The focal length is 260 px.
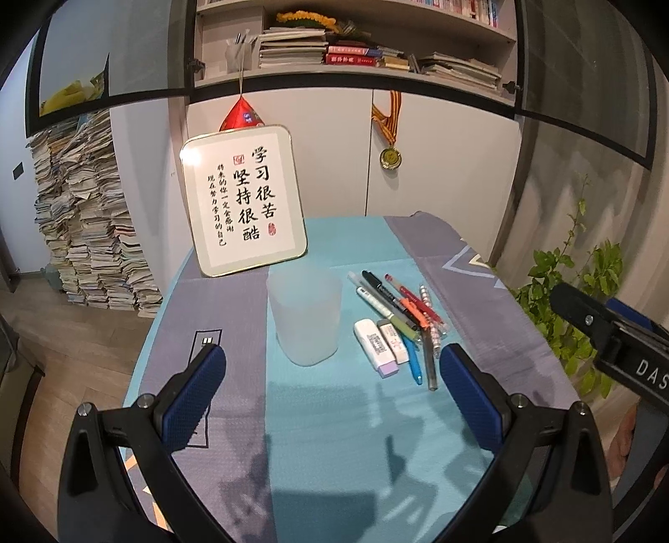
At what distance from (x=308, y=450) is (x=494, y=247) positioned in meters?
1.00

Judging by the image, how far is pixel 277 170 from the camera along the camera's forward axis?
1.330 ft

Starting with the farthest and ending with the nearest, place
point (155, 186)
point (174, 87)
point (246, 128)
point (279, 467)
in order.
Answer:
point (155, 186)
point (174, 87)
point (246, 128)
point (279, 467)

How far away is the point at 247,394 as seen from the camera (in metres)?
0.24

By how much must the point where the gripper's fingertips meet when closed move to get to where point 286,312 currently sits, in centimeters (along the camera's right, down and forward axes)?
(-4.5, 0.1, 9.7)

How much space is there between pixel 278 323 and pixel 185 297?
0.678 feet

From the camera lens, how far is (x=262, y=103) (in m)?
0.55

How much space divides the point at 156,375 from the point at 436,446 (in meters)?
0.33

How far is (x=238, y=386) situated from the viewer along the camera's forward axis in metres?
0.25

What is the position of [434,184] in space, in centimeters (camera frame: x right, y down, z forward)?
(30.8, -27.6, 73.0)

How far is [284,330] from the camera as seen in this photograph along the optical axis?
0.818 feet

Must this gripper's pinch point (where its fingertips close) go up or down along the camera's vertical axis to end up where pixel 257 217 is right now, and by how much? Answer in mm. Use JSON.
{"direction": "up", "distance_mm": 127}

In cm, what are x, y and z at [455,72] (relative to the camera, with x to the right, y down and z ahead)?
(40.7, -68.3, 59.9)

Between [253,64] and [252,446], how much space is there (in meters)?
0.85

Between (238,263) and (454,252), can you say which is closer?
(238,263)

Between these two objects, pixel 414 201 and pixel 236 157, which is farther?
pixel 414 201

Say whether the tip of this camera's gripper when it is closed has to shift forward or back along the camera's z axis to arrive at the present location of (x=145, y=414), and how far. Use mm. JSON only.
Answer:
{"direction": "back", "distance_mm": 76}

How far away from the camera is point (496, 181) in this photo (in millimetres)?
722

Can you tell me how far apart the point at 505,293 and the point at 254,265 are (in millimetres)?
441

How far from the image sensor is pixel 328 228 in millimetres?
539

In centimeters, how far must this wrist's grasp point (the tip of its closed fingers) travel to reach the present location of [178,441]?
9.1

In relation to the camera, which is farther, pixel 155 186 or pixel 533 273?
pixel 155 186

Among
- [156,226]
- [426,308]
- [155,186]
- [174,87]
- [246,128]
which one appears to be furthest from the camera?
[156,226]

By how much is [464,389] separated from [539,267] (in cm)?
65.3

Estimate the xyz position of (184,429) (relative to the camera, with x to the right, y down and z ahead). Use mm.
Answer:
(-51, 53, 64)

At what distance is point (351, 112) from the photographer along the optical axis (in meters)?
0.59

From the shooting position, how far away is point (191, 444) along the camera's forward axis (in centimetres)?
18.4
